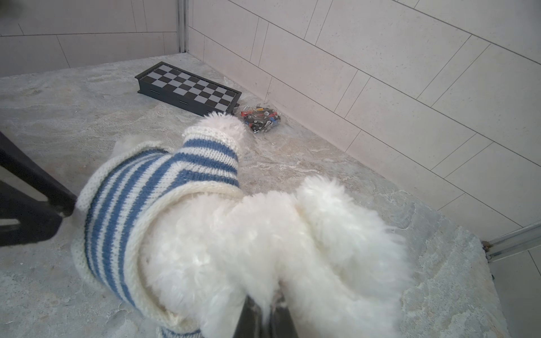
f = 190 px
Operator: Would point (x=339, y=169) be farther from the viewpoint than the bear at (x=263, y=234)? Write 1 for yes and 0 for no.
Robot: 1
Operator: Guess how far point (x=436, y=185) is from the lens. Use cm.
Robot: Approx. 53.8 cm.
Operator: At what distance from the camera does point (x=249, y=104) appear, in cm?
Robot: Approx. 62.6 cm.
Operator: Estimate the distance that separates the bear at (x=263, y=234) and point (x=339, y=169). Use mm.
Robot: Approx. 502 mm.
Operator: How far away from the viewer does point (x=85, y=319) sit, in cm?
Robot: Approx. 21.8 cm.
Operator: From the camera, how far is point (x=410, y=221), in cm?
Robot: Approx. 48.5 cm.
